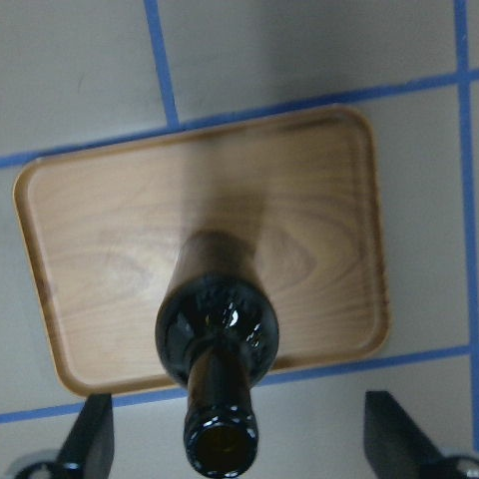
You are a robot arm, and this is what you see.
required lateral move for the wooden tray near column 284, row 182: Right.
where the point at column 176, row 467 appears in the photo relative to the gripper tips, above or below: Below.
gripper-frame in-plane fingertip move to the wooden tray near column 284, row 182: 0.064 m right, 0.083 m up.
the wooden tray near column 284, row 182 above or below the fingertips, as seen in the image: Above.
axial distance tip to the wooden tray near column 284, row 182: 0.268 m.
